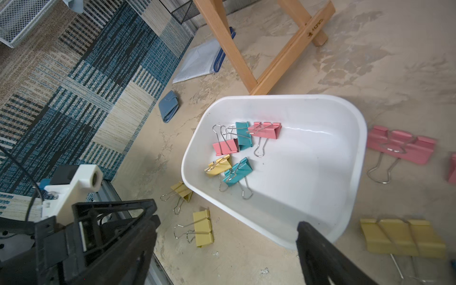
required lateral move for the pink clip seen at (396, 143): right
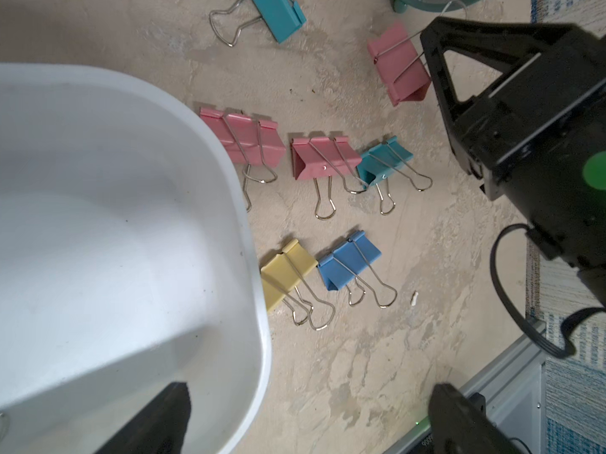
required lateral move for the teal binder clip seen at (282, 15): left
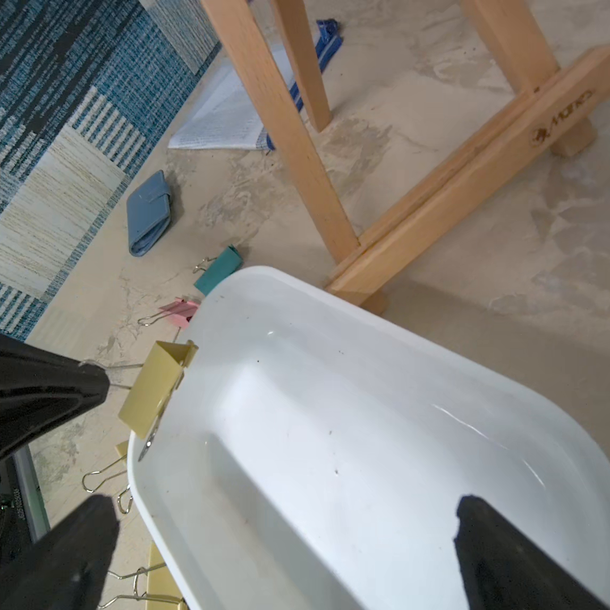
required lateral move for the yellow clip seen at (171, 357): left
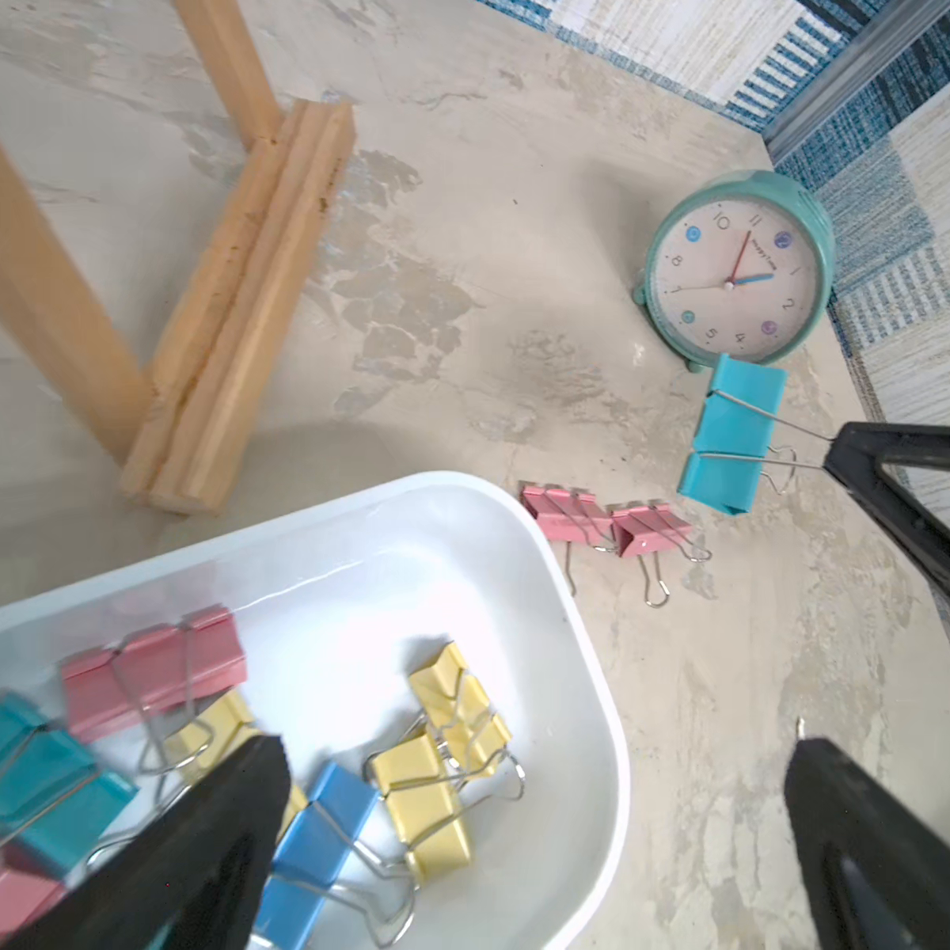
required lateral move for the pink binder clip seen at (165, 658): left
